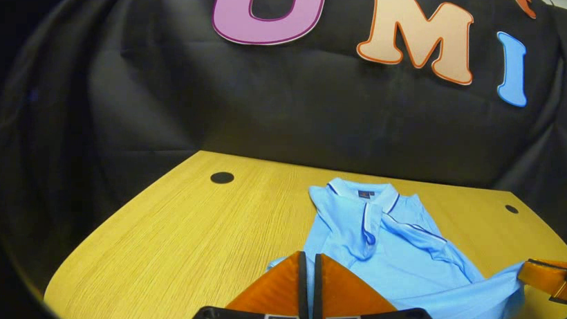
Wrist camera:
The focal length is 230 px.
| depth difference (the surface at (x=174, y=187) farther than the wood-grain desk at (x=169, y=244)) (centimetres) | 14 |
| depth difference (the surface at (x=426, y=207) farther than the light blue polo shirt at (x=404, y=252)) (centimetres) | 13 |
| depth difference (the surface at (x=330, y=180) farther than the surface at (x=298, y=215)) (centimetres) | 14 |
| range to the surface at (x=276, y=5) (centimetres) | 40 |
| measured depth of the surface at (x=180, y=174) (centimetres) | 47 |
